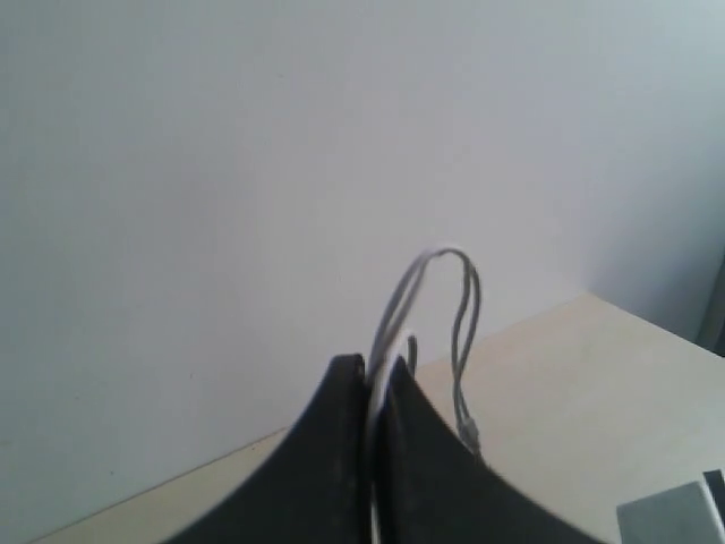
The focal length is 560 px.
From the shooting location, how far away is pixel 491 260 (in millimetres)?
797

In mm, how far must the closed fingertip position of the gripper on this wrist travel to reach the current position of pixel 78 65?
395

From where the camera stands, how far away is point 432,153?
650mm

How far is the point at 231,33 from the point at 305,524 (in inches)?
18.31

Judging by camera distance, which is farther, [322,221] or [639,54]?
[639,54]

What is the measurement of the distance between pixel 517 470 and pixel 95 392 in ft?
1.49

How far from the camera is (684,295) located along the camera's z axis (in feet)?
4.13

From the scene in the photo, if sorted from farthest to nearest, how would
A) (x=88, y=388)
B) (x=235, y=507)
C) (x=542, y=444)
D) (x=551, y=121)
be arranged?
(x=551, y=121) > (x=542, y=444) > (x=88, y=388) > (x=235, y=507)

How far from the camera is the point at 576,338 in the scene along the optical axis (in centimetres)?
88.3

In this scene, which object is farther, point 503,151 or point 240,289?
point 503,151

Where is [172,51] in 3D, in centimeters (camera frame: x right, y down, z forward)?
(-14.8, -15.5, 44.5)

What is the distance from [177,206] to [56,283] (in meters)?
0.12

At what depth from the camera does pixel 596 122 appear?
2.670 feet

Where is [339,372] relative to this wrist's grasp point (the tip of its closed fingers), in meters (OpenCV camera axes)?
(-0.006, -0.008, -0.014)

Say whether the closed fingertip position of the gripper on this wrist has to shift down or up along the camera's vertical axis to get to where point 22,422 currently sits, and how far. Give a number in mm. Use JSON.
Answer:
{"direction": "down", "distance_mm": 121}

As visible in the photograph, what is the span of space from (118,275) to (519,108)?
50.7 cm

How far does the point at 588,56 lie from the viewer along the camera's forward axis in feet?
2.44

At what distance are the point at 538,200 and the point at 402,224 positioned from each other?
0.25m

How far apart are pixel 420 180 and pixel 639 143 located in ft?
1.50

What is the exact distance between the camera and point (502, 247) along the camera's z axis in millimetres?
801

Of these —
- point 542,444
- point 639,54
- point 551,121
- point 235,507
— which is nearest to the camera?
point 235,507

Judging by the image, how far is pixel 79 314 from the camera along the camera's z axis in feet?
1.59

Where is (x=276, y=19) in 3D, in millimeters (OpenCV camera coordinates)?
(-72, -195, 483)

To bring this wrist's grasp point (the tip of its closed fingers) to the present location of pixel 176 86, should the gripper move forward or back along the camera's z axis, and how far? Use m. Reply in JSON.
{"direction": "forward", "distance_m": 0.337}

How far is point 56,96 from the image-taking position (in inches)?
16.20

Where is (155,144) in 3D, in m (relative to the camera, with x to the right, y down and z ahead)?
(-0.170, -0.085, 0.465)
